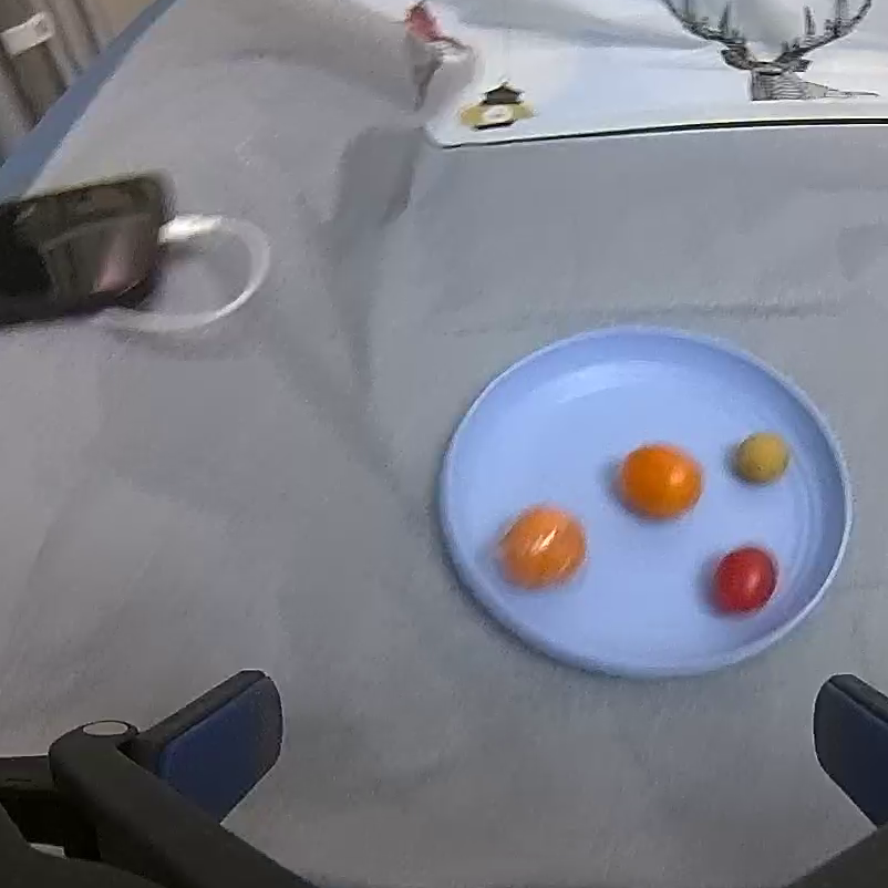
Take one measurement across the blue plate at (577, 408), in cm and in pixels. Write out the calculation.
Physical span ≈ 20.0 cm
Opposite edges: (446, 450), (842, 557)
Span in the image = sqrt((842 - 446)^2 + (557 - 450)^2) = 410 px
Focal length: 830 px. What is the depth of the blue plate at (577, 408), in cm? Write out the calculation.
Distance from the camera = focal length * physical span / span in the image = 830 * 20.0 / 410 = 40.5 cm
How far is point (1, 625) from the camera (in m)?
0.236
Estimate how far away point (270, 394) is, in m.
0.355
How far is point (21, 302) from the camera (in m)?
0.282
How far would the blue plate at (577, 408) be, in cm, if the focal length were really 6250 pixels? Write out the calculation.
Distance from the camera = focal length * physical span / span in the image = 6250 * 20.0 / 410 = 304.9 cm
